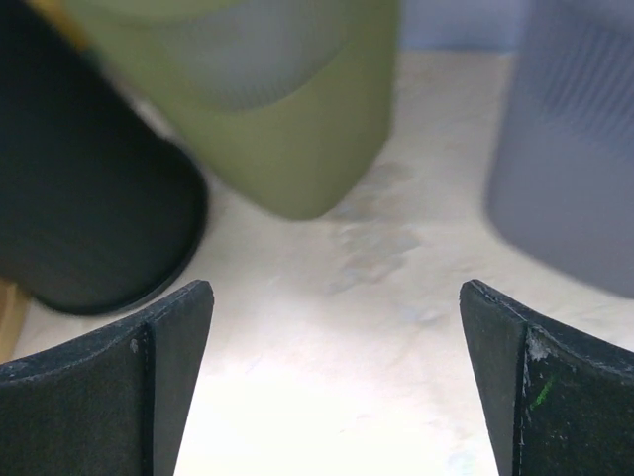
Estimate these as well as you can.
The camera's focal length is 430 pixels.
Q1. Distance of the surface at (100,235) from the lens?
A1. 37.9 cm

Q2. If you stretched a string from the surface at (195,75) straight to the surface at (165,217), how long would it be?
A2. 20.2 cm

Q3. Which one is more in the foreground, the surface at (27,398) or the surface at (165,217)?
A3. The surface at (27,398)

Q4. Please tell me the depth of the surface at (538,340) as seen from the camera.
A4. 8.9 cm

Q5. How far is the surface at (188,99) from where the picture was taken?
A5. 29.3 cm

Q6. Quick one: depth of the surface at (195,75)?
A6. 26.4 cm

Q7. Is the surface at (198,104) in excess of 20 cm from the lens?
A7. Yep

Q8. Estimate, in the real 3D scene, the distance from the surface at (198,104) to the surface at (538,340).
A8. 26.7 cm

